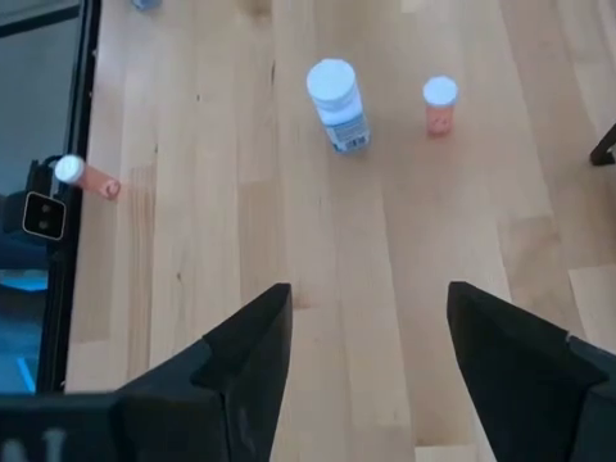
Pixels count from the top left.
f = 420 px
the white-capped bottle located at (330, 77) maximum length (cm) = 8.9
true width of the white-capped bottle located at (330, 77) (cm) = 3.6
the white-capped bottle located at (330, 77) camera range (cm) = 33.3
